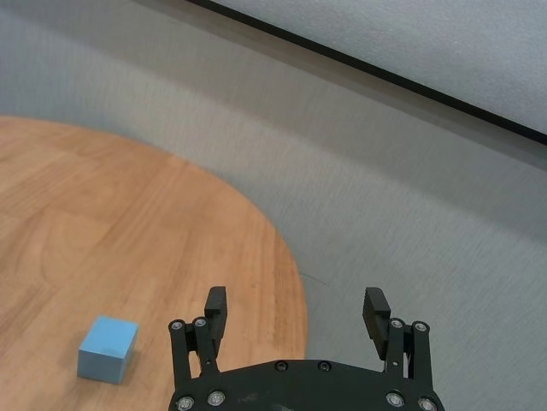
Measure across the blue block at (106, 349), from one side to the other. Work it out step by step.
Real size ≈ 3.3 cm
Edge pixels: (82, 343), (130, 355)
Size in the image = √((130 - 82)² + (355 - 343)²) = 49 px
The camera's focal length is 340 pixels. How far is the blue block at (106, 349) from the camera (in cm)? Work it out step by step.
Distance = focal length × real size / size in the image = 340 × 3.3 / 49 = 22.9 cm
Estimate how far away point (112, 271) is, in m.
0.327
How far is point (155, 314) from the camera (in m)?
0.302
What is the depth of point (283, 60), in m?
0.487
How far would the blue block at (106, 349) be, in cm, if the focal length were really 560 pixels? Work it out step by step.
Distance = focal length × real size / size in the image = 560 × 3.3 / 49 = 37.7 cm
